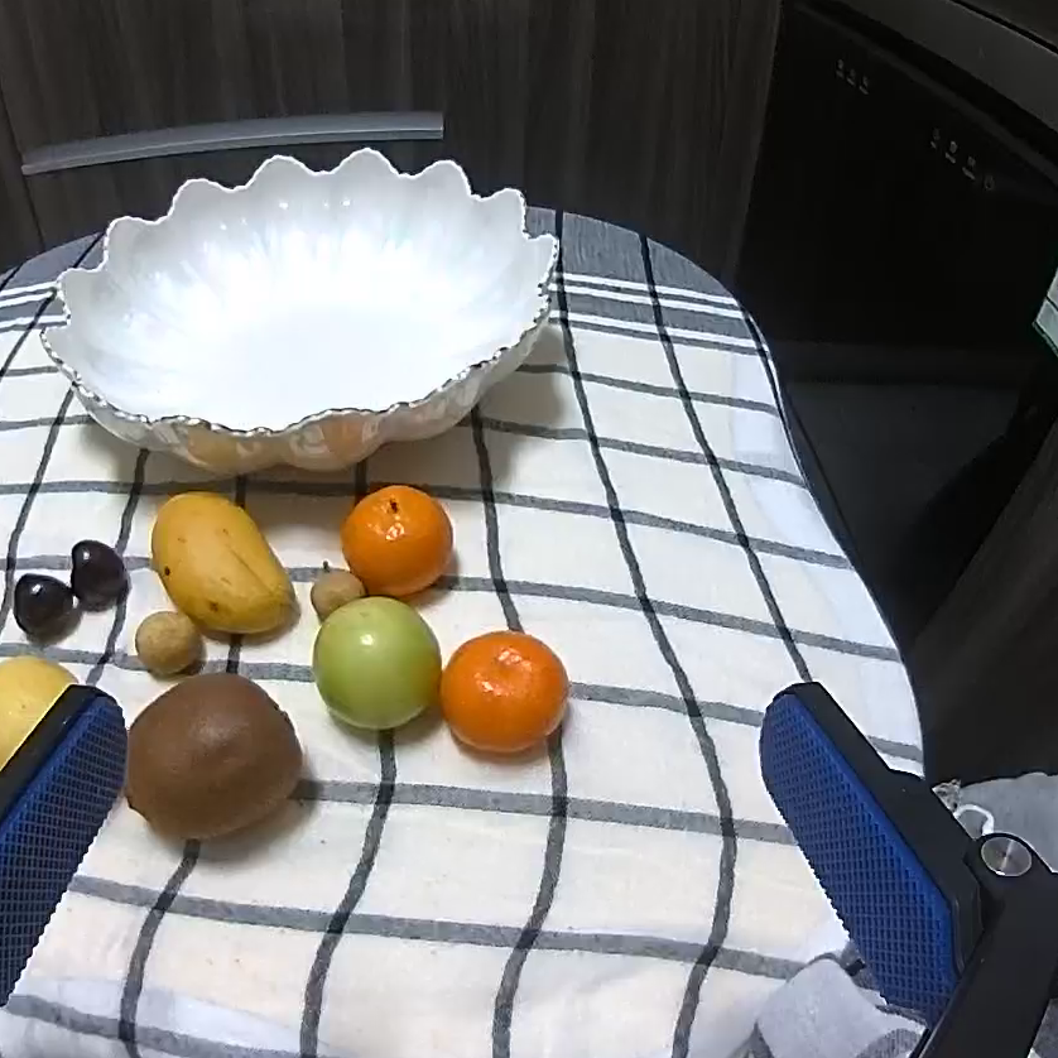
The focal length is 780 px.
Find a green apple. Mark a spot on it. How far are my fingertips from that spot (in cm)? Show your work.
Where the fingertips would meet: pixel (448, 678), depth ≈ 12.9 cm
Green apple: pixel (378, 665), depth ≈ 26.4 cm
Forward = object depth - fingertip depth = 26.4 - 12.9 = 13.5 cm
Right of the fingertips ≈ -2.3 cm
Down from the fingertips ≈ 3.4 cm
Straight-line distance = sqrt(forward^2 + right^2 + down^2) = sqrt(13.5^2 + (-2.3)^2 + 3.4^2) = 14.1 cm
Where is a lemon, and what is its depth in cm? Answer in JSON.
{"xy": [15, 707], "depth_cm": 23.0}
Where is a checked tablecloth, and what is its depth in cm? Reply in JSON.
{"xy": [432, 922], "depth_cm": 22.9}
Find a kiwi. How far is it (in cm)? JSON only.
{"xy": [213, 754], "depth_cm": 22.8}
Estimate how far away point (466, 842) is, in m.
0.251
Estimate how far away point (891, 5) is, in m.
0.506
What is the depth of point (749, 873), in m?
0.235
